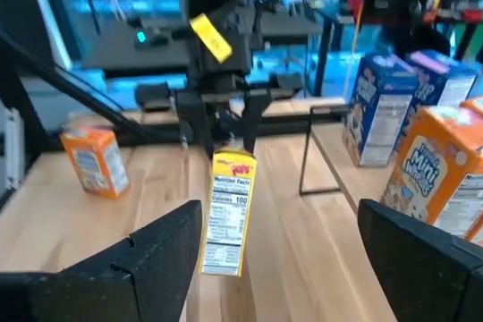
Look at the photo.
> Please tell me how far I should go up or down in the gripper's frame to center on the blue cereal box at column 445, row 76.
up: 0.032 m
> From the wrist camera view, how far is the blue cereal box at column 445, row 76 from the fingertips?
0.300 m
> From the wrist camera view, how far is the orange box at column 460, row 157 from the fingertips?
0.168 m
